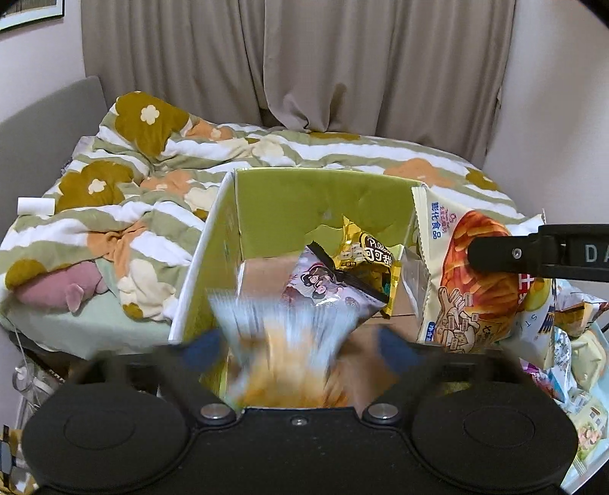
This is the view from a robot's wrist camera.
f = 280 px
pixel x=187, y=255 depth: 22.8 in
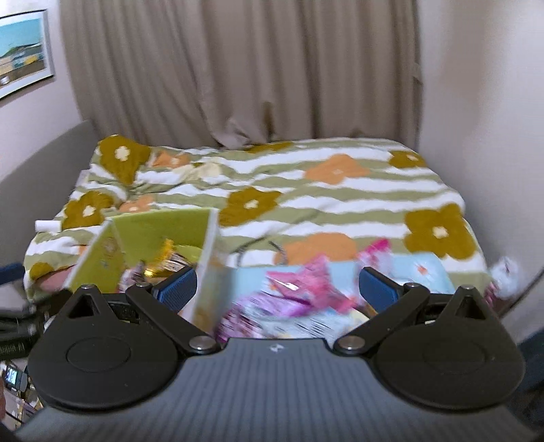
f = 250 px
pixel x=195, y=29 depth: 39.1 in
